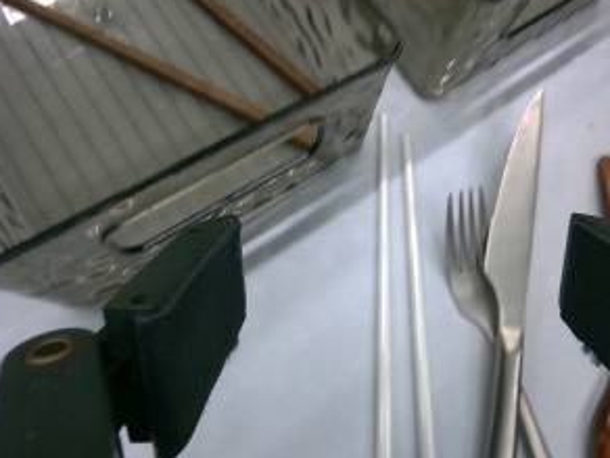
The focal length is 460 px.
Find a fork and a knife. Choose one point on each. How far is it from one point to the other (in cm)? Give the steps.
Fork: pixel (473, 295), depth ≈ 21.2 cm
Knife: pixel (510, 235), depth ≈ 21.1 cm
Difference in the image plane ≈ 3.3 cm
Depth difference = 21.2 - 21.1 = 0.1 cm
Straight-line distance = √(difference in the image plane² + depth difference²) = √(3.3² + 0.1²) = 3.3 cm
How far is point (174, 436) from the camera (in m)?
0.07
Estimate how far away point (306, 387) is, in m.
0.19
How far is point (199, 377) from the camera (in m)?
0.08
